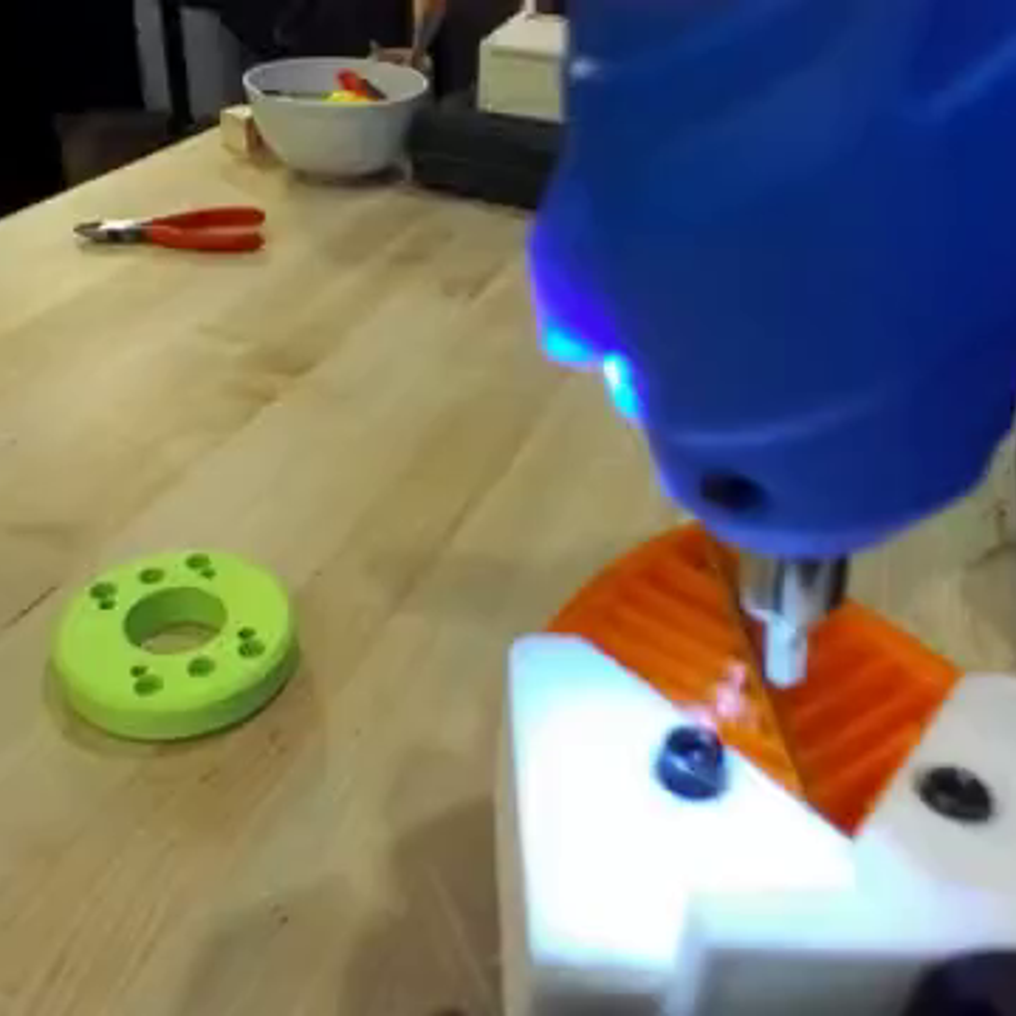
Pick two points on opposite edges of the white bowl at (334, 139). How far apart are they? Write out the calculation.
True size ≈ 12.2 cm
Opposite edges: (253, 112), (408, 121)
Size in the image = √((408 - 253)² + (121 - 112)²) = 155 px
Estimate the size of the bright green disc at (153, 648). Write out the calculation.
True size ≈ 8.4 cm
Opposite edges: (55, 665), (292, 626)
Size in the image = √((292 - 55)² + (665 - 626)²) = 240 px
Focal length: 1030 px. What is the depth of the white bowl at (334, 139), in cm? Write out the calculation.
Distance from the camera = focal length × true size / size in the image = 1030 × 12.2 / 155 = 81.1 cm
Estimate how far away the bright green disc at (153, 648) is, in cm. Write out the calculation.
Distance from the camera = focal length × true size / size in the image = 1030 × 8.4 / 240 = 36.0 cm
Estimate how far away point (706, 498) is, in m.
0.098
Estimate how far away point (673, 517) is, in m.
0.489
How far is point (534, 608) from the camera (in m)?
0.431
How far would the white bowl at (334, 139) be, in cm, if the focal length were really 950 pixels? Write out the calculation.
Distance from the camera = focal length × true size / size in the image = 950 × 12.2 / 155 = 74.8 cm
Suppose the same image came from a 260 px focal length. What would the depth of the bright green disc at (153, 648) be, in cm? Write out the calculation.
Distance from the camera = focal length × true size / size in the image = 260 × 8.4 / 240 = 9.1 cm
